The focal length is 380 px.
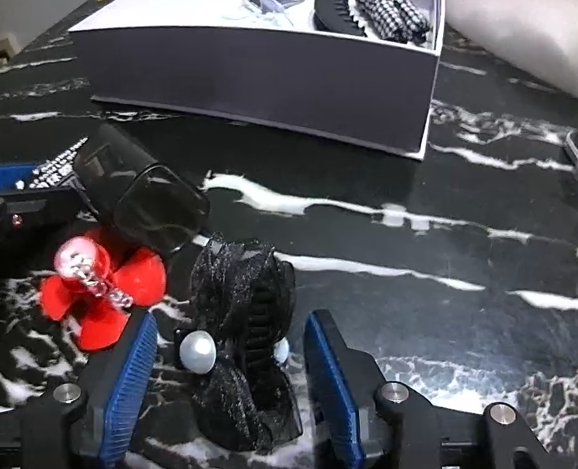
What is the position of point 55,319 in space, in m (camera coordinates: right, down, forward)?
(-0.091, 0.035, 0.127)

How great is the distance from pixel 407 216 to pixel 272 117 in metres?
0.089

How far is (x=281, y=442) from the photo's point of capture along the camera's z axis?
0.107 m

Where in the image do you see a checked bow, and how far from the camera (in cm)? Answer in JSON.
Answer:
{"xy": [391, 10], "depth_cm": 24.3}

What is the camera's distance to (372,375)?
84mm

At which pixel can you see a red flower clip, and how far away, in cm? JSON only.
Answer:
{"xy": [96, 285], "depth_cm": 11.5}

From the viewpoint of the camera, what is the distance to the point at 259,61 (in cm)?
17.1

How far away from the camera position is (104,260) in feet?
0.411

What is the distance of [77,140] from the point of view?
20.8 centimetres

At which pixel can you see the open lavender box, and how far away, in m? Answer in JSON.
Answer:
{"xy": [257, 76], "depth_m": 0.178}

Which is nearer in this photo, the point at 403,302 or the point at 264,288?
the point at 264,288

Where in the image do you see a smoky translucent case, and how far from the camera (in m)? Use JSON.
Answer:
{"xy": [153, 208], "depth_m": 0.128}

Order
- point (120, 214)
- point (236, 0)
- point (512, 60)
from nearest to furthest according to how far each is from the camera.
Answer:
point (120, 214), point (512, 60), point (236, 0)

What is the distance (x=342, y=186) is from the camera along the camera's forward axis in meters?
0.172

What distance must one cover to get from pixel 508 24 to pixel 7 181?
14.04 inches

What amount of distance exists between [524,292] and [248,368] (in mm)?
117

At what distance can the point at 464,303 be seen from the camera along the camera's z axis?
0.443 ft

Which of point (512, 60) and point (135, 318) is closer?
point (135, 318)

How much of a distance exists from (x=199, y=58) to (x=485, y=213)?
0.531 ft

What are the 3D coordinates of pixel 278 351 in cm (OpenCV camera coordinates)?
(-0.2, 3.1, 9.9)

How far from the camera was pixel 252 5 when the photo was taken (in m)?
0.290
